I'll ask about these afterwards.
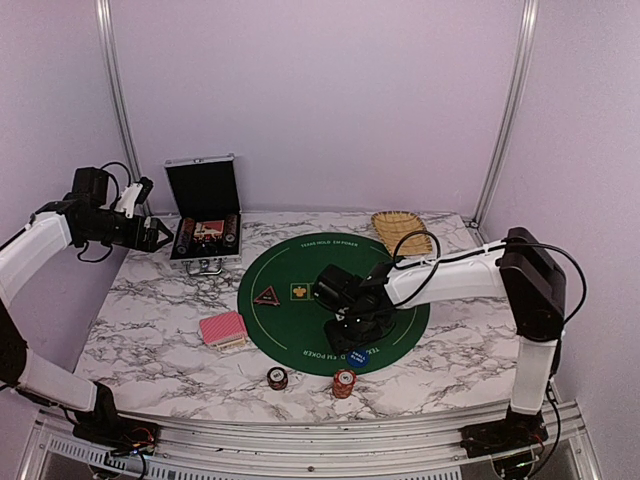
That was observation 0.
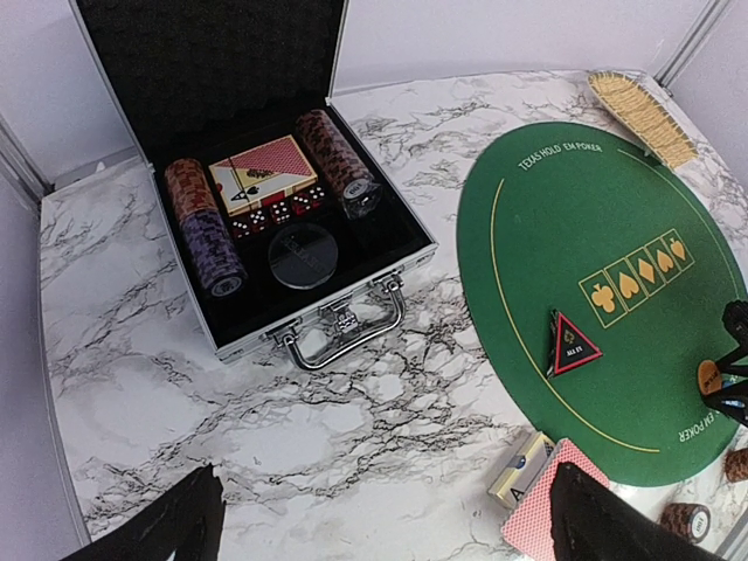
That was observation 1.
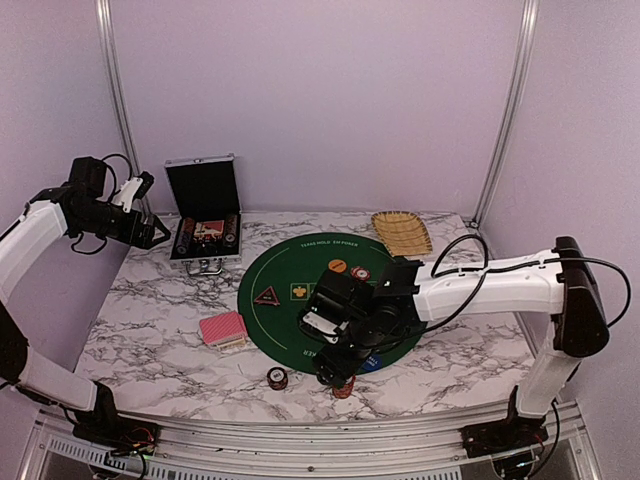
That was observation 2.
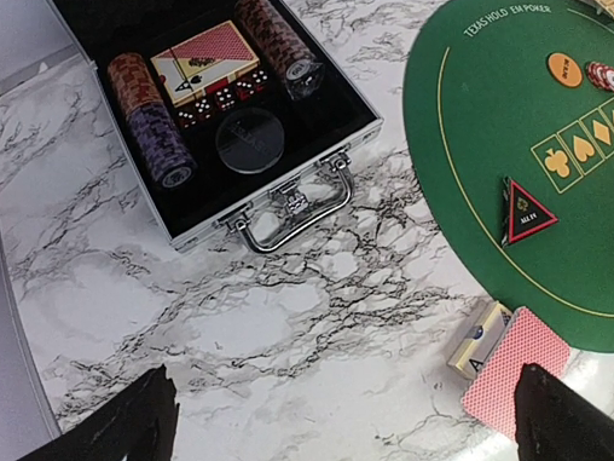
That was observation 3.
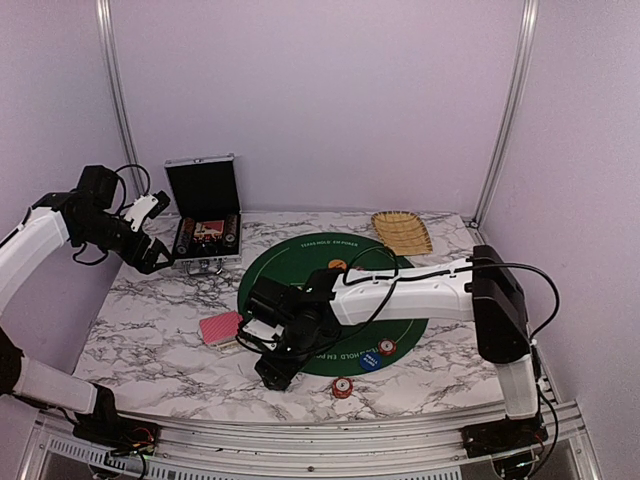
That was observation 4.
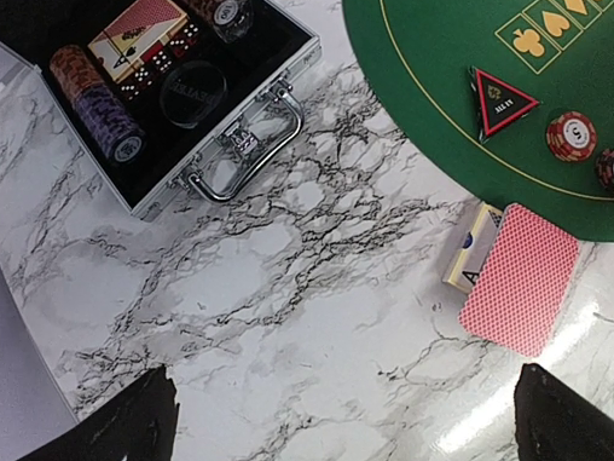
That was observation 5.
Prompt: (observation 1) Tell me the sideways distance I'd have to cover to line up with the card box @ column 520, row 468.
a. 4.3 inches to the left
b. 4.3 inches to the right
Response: b. 4.3 inches to the right

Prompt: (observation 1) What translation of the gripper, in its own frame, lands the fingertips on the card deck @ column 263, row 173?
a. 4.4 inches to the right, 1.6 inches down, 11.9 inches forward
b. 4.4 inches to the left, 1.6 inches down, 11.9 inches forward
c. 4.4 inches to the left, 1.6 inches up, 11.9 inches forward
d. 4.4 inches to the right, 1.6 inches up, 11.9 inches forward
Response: c. 4.4 inches to the left, 1.6 inches up, 11.9 inches forward

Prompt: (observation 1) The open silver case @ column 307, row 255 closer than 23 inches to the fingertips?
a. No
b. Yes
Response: b. Yes

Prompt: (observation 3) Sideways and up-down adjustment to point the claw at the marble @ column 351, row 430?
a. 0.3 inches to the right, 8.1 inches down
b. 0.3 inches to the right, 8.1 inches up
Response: a. 0.3 inches to the right, 8.1 inches down

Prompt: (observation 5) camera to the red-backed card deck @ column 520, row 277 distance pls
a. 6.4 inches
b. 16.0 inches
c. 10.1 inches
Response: c. 10.1 inches

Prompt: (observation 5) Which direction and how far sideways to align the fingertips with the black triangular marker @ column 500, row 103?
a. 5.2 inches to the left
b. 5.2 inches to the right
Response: b. 5.2 inches to the right

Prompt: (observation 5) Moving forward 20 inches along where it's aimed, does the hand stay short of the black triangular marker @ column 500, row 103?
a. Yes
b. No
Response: b. No

